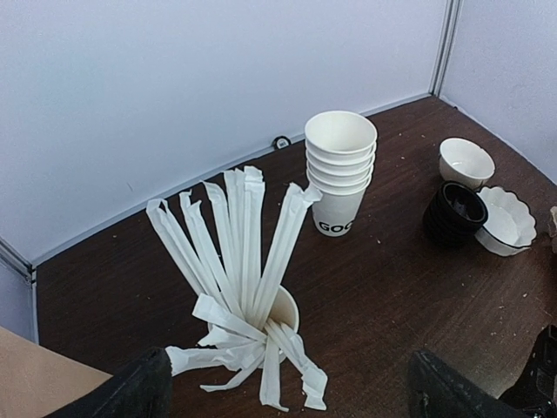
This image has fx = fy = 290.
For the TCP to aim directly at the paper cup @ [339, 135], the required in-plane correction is 66 millimeters right and 33 millimeters up.
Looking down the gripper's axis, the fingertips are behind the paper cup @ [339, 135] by 319 millimeters.
